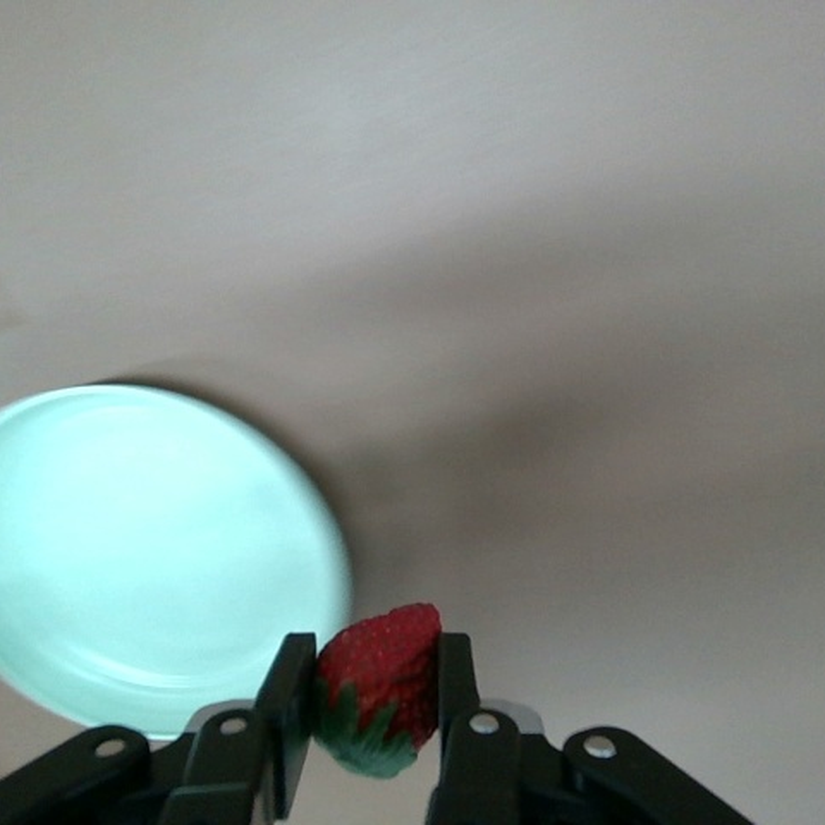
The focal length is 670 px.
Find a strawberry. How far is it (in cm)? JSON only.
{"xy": [380, 684], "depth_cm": 14.1}
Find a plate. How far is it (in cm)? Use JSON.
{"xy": [117, 550], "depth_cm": 34.0}
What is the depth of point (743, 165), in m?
0.27
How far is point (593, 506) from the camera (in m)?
0.33
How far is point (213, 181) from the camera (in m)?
0.28
